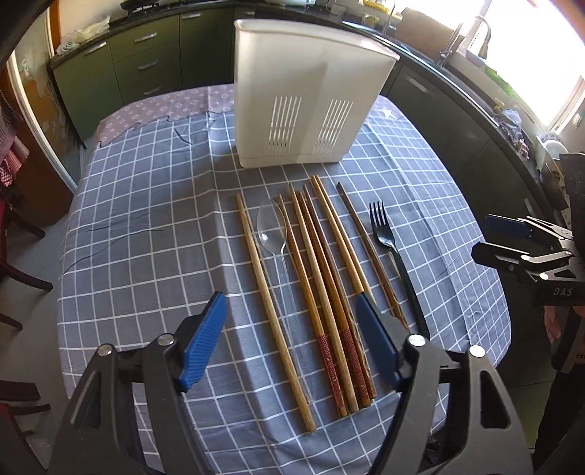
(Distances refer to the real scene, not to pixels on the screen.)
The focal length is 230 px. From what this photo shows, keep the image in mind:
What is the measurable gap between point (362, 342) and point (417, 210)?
18.9 centimetres

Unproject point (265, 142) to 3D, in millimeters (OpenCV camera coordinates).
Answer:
(-26, -99, 213)

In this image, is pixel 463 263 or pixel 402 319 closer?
pixel 402 319

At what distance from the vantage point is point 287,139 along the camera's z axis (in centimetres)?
21.6

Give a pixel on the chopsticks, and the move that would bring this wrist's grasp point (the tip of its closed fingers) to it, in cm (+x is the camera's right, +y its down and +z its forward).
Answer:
[323, 293], offset (2.9, 1.3, 6.4)

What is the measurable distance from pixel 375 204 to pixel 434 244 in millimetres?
98

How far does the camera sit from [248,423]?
0.137m

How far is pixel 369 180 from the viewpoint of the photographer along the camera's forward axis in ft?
0.902

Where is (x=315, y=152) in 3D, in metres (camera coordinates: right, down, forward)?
(0.029, -0.100, 0.247)

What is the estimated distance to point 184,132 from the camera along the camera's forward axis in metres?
0.260

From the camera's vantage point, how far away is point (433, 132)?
0.634 m

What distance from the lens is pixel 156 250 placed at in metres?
0.188

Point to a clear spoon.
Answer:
(272, 230)

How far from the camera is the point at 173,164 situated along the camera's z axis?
23.4 cm

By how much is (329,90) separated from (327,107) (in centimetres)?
2.1

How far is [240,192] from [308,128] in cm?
9.8

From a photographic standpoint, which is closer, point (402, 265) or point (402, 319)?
point (402, 319)

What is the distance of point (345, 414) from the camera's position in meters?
0.150

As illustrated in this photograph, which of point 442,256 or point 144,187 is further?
point 442,256
